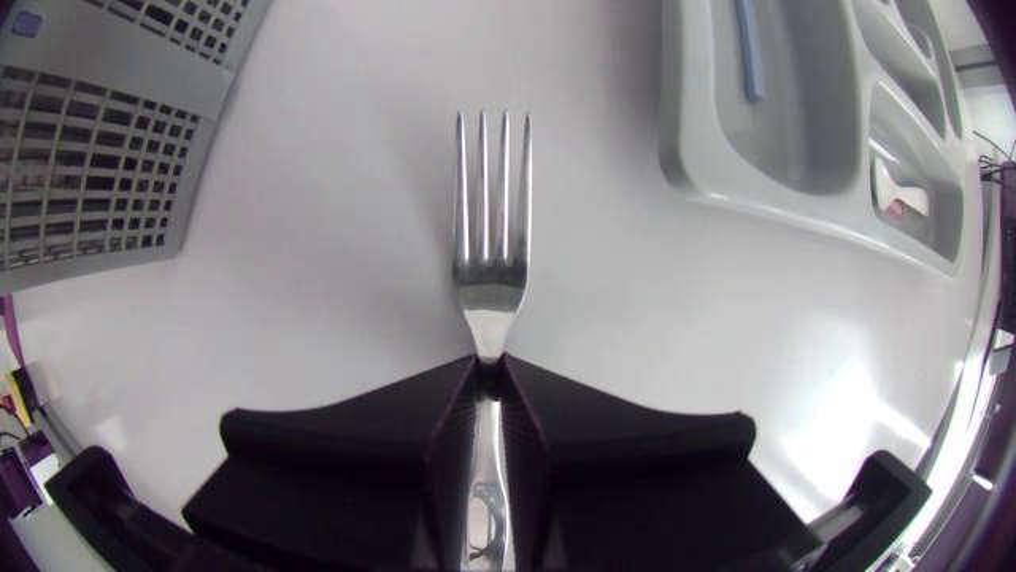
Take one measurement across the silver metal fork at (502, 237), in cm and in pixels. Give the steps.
True size ≈ 2.3 cm
Edge pixels: (455, 236), (530, 238)
Apparent size = √((530 - 455)² + (238 - 236)²) = 75 px
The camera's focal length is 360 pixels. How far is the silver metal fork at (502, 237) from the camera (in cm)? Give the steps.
Distance from the camera = focal length × true size / apparent size = 360 × 2.3 / 75 = 11.0 cm
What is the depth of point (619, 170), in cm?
11.0
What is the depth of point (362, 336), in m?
0.117
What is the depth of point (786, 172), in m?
0.104
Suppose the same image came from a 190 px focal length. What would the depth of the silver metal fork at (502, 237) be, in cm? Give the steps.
Distance from the camera = focal length × true size / apparent size = 190 × 2.3 / 75 = 5.8 cm
